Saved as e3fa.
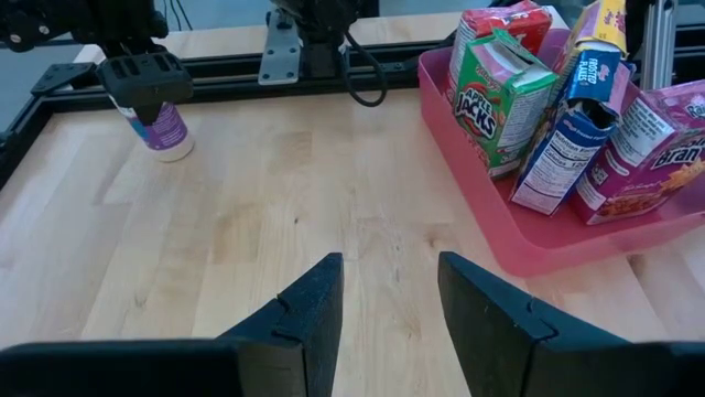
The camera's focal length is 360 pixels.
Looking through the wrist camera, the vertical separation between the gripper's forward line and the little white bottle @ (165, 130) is 0.2cm up.
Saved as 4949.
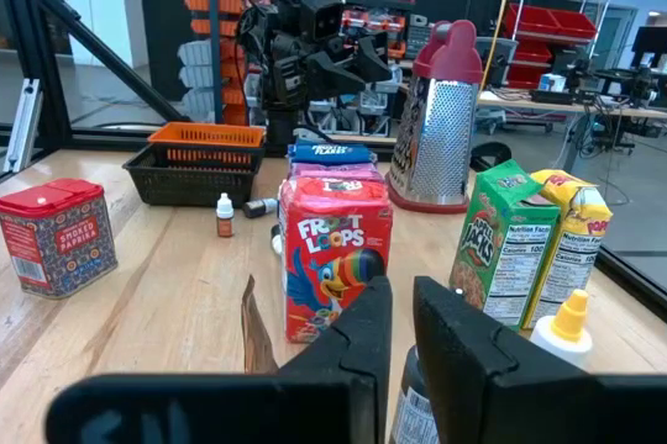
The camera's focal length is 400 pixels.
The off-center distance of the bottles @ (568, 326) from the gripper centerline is 9.3cm right.
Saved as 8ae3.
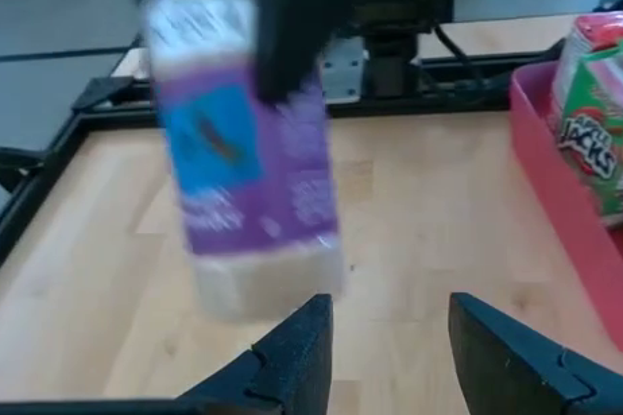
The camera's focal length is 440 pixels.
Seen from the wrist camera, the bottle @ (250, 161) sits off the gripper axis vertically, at 3.7cm up.
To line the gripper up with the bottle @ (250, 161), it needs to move 3.2cm left.
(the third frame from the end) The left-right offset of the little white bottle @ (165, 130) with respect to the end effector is 20.0cm left.
